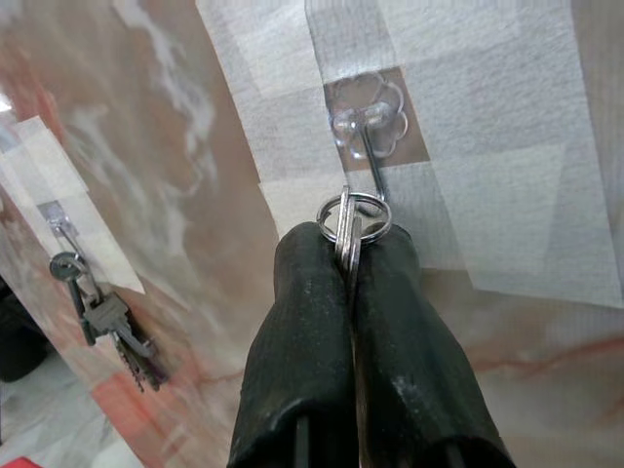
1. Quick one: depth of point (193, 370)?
247 millimetres.
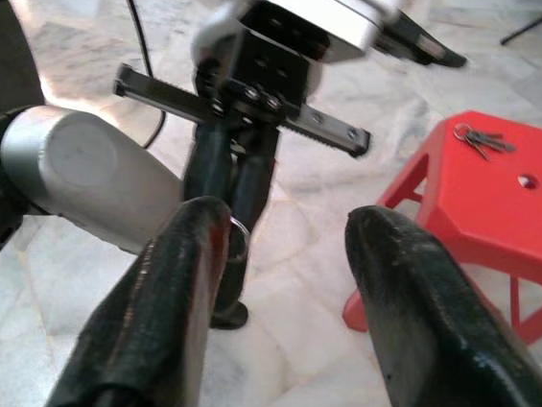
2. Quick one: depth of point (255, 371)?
785 millimetres.
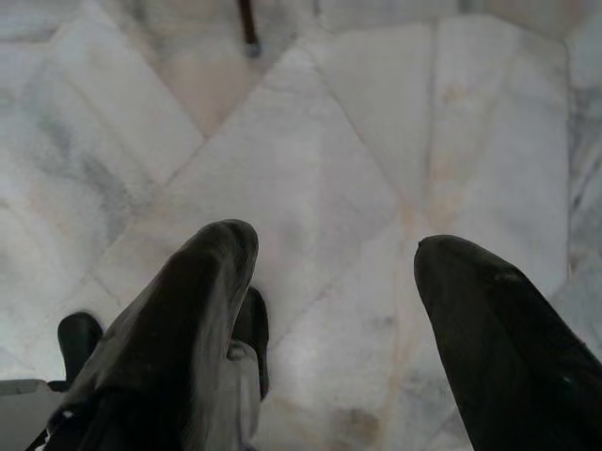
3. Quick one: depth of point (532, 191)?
654 millimetres.
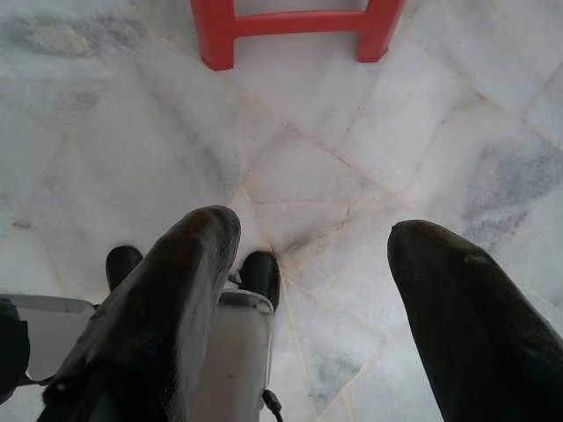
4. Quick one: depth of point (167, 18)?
637 millimetres.
